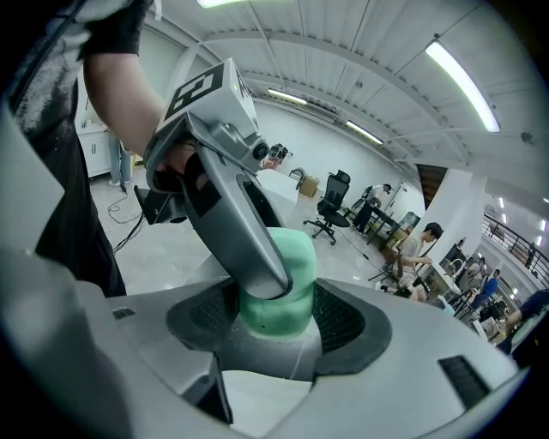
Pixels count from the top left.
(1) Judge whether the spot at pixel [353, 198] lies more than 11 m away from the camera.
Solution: No
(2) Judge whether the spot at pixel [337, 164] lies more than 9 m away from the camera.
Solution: No
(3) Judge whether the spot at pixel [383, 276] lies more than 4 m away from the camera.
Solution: No
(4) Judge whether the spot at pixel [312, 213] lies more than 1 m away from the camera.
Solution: Yes
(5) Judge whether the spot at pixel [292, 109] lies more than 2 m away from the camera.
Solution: Yes
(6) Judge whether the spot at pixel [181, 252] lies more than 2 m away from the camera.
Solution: No
